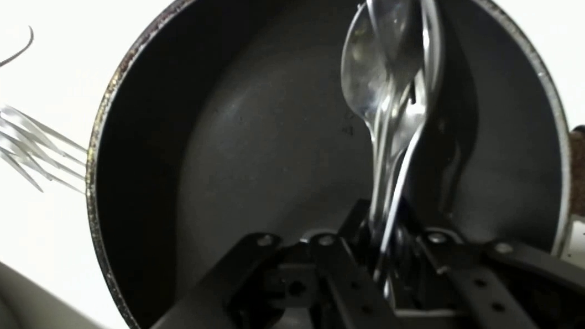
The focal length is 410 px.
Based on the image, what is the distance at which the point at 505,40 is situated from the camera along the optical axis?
155mm

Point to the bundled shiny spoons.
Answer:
(364, 65)

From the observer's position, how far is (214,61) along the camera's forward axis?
177 millimetres

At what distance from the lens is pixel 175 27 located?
0.156 m

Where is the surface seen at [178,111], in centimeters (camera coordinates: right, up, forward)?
(-5.0, 2.3, 18.2)

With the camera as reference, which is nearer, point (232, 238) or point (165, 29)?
point (165, 29)

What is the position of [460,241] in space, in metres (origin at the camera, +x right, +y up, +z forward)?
(0.054, -0.025, 0.127)

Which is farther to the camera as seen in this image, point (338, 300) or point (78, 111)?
point (78, 111)

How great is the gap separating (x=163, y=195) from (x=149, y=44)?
71 mm

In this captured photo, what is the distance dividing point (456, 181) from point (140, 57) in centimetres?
14.8

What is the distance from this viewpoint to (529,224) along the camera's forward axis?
0.565ft

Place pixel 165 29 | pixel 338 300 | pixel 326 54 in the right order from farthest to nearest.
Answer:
1. pixel 326 54
2. pixel 165 29
3. pixel 338 300

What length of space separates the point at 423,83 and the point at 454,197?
6.7 centimetres

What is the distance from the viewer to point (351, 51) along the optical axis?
163mm

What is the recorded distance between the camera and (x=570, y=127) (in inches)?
7.79

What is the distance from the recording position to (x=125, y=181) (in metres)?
0.174

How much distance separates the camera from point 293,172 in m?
0.198

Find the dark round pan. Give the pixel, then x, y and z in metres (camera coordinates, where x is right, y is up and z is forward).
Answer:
(269,138), at (-0.011, 0.012, 0.194)

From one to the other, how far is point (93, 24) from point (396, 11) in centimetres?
13.4
